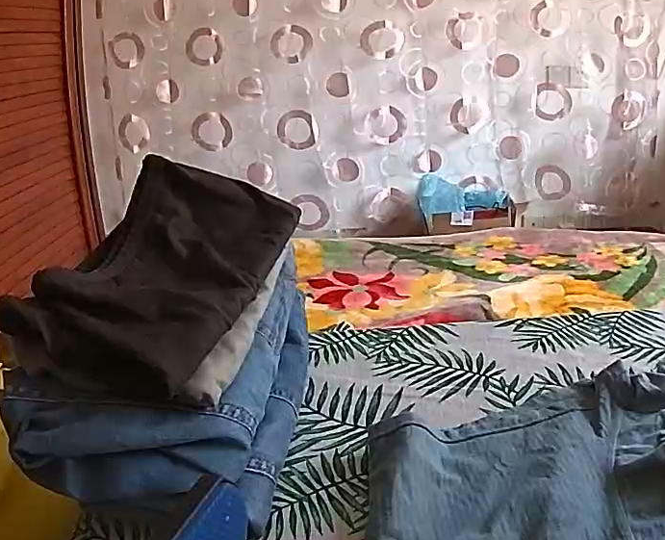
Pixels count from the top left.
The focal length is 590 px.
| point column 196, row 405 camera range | 0.35 m |
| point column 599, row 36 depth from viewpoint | 2.01 m |
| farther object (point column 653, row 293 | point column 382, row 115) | point column 382, row 115 |
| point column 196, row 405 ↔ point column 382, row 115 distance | 1.99 m |
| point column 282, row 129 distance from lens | 2.25 m |
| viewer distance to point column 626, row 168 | 2.17 m |
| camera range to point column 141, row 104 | 2.26 m |
